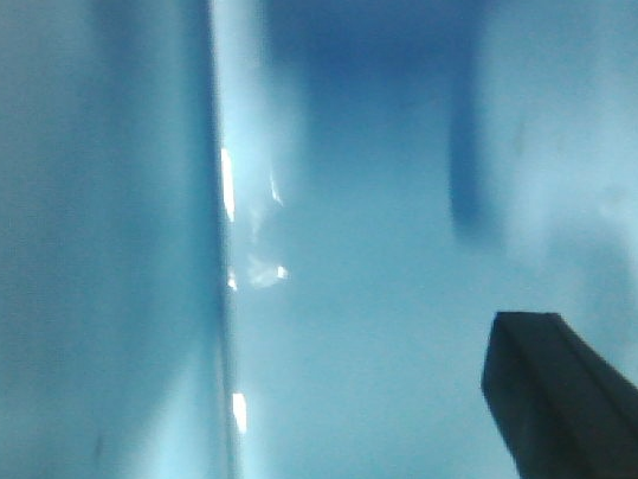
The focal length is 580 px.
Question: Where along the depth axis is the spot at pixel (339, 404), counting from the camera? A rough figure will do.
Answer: roughly 19 centimetres

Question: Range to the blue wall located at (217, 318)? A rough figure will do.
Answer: roughly 18 centimetres

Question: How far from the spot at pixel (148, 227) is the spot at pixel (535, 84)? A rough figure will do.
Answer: roughly 12 centimetres

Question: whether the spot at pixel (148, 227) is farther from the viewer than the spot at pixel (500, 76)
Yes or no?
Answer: no

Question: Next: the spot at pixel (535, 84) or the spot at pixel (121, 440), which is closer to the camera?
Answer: the spot at pixel (121, 440)

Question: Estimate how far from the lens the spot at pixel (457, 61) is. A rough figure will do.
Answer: roughly 18 centimetres

